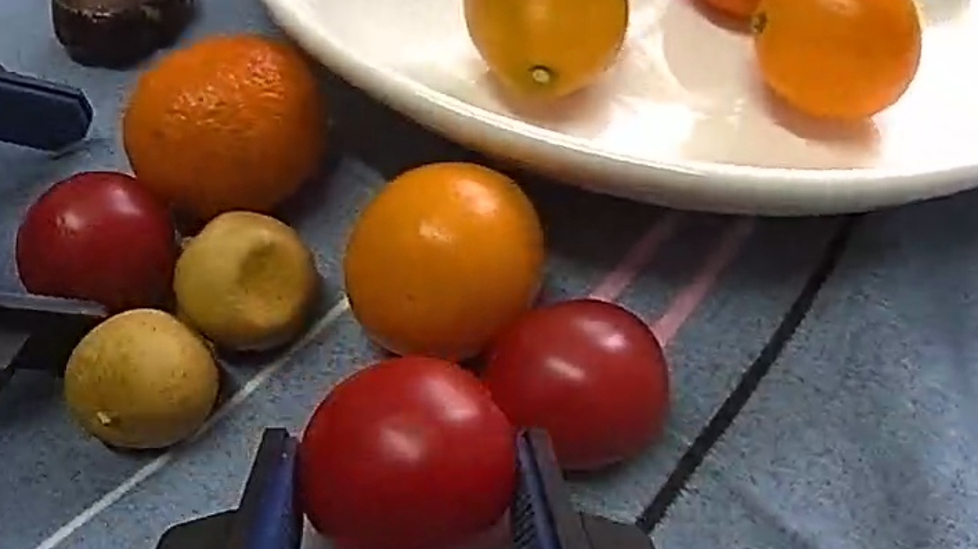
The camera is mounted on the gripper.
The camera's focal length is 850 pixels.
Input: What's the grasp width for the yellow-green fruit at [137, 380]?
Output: 2.5 cm
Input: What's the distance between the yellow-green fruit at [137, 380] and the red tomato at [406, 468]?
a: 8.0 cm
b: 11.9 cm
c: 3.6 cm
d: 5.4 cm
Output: d
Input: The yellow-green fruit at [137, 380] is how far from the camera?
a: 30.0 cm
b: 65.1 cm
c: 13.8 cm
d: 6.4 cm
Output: c
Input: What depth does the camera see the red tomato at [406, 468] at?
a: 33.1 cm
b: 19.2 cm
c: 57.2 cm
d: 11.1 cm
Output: d
